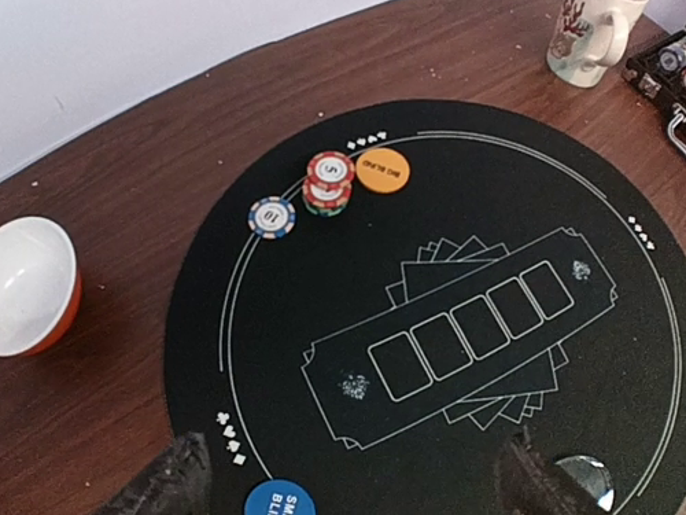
Consider two claims. First: the orange disc at pixel x=382, y=168 is farther from the lens than the blue disc at pixel x=277, y=508. Second: the blue disc at pixel x=277, y=508 is farther from the lens than the orange disc at pixel x=382, y=168. Which one is correct, the first claim or the second claim?
=> the first claim
Quick one, camera's view: which side of the blue disc at pixel x=277, y=508 is farther from the gripper, right or left?
=> left
If the goal is to get the white-and-orange bowl at pixel x=22, y=280 farther from the photo's vertical midline, should I tap its right or left side?
=> right
If the only one of the blue disc at pixel x=277, y=508 and the orange disc at pixel x=382, y=168 left unmoved is the one nearest the lens, is the blue disc at pixel x=277, y=508 left unmoved?
=> yes
After a horizontal mirror of the image, is the orange disc at pixel x=382, y=168 found to the left or right of the blue disc at pixel x=277, y=508?
=> left
